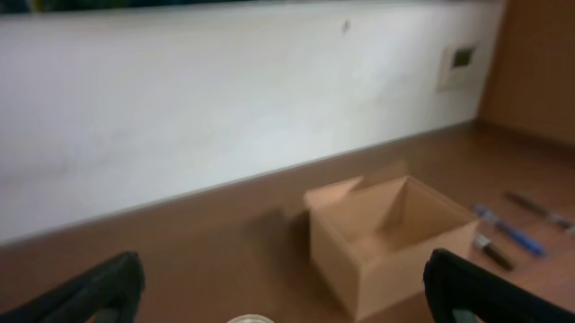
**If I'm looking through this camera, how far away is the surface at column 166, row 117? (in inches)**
23.5

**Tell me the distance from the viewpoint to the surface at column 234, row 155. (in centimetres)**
69.5

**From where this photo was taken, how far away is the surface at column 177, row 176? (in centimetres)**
65.8

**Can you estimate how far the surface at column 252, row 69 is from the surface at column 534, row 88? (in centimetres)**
84.9

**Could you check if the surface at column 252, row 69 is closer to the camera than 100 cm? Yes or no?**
Yes

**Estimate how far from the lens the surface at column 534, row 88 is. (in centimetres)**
86.6

